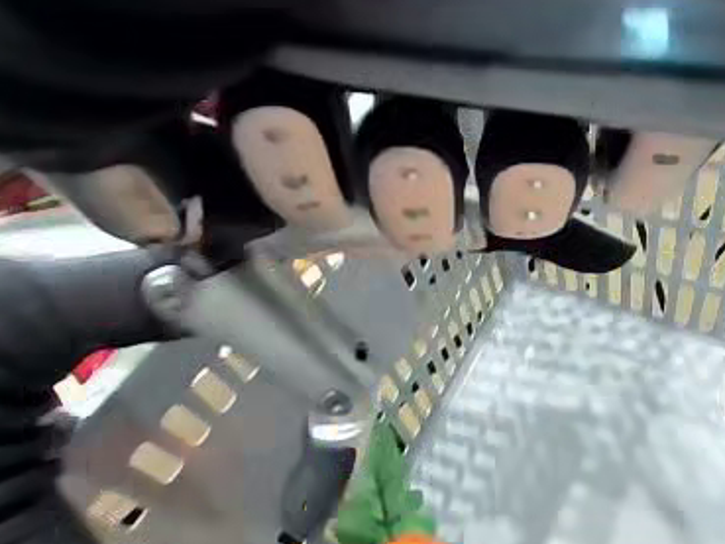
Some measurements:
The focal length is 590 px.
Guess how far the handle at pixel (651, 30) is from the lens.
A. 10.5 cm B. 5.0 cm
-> B
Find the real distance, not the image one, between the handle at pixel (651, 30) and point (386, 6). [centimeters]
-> 2.5 cm
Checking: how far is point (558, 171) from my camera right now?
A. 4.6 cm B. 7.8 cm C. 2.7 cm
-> B
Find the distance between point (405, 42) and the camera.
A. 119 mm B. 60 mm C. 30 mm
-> B
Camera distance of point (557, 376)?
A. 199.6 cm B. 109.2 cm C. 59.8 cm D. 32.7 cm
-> D
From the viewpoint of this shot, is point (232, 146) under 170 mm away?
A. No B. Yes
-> B
